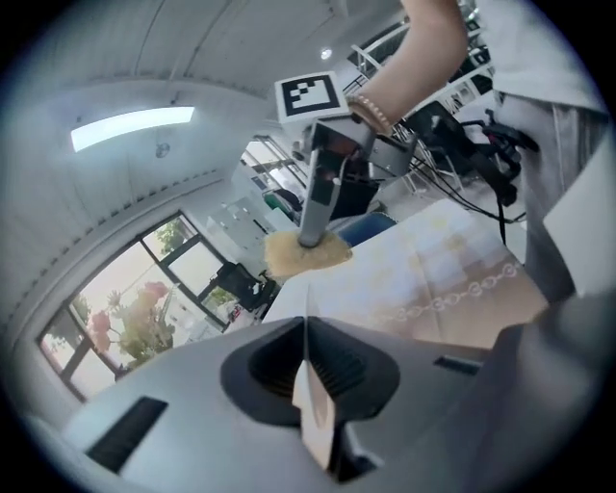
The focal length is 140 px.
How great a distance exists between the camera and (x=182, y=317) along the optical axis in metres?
1.307

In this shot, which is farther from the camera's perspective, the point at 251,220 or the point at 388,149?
the point at 251,220

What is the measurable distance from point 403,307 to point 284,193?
3183 mm

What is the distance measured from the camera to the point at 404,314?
158mm

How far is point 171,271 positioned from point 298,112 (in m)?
2.720

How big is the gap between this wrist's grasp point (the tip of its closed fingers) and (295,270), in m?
0.058

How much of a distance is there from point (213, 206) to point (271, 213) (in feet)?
3.665

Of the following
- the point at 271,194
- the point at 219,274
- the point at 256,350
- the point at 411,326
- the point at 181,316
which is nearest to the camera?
the point at 256,350

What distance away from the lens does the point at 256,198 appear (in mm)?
2899

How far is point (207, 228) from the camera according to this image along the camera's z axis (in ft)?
7.076

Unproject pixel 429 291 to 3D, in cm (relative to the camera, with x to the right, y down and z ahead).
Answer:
(16.4, 6.1, 15.4)

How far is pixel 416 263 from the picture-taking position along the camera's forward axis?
0.674 ft

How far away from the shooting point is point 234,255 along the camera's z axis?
2.215m

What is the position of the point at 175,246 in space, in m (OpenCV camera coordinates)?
(-2.184, 0.030, 1.947)

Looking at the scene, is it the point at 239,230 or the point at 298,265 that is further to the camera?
the point at 239,230

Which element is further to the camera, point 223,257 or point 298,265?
point 223,257

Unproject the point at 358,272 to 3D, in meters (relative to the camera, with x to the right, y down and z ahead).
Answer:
(0.114, 0.059, 0.303)

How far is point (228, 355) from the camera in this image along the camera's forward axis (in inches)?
1.99

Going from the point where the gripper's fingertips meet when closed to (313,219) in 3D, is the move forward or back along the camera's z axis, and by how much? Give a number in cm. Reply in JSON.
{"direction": "forward", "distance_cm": 3.7}

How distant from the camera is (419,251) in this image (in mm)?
217

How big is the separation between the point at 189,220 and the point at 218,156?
4.372 ft

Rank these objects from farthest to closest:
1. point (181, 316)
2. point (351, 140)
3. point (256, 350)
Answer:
point (181, 316) > point (351, 140) > point (256, 350)

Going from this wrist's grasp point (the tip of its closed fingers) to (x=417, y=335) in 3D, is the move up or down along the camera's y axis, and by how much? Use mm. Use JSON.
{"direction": "down", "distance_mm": 50}

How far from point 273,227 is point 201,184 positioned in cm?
164.4

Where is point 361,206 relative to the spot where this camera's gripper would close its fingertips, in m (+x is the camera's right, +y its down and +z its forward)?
(0.062, -0.102, 0.063)

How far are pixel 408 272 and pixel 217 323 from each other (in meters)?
2.579

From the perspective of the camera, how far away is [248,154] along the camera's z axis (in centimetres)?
328.7
